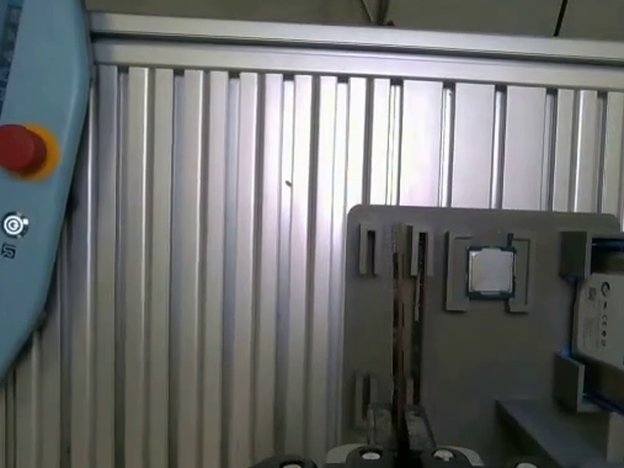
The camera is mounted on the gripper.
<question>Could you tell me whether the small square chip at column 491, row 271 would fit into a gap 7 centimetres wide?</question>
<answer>yes</answer>
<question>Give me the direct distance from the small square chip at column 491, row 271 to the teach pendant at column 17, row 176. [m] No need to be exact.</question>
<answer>0.33 metres</answer>
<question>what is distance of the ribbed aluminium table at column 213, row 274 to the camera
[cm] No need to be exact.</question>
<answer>36 centimetres</answer>
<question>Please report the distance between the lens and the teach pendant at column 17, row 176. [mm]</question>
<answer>316 millimetres</answer>
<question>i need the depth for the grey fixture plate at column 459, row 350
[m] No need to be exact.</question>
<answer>0.36 metres</answer>
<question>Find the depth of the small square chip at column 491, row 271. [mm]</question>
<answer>349 millimetres</answer>
